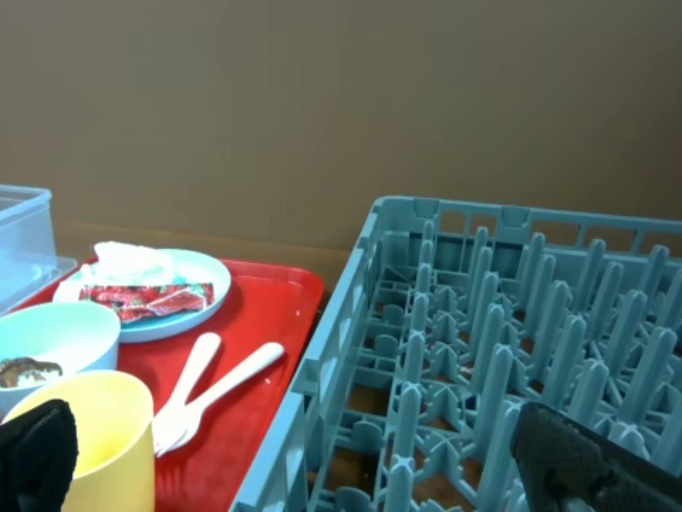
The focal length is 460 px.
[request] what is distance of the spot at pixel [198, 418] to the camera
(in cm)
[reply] 33
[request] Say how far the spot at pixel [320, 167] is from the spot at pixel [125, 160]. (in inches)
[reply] 11
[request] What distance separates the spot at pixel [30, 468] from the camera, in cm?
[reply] 7
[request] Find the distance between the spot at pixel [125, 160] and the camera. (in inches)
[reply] 25
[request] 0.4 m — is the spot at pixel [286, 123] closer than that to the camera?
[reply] no
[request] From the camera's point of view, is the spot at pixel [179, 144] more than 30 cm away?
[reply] yes
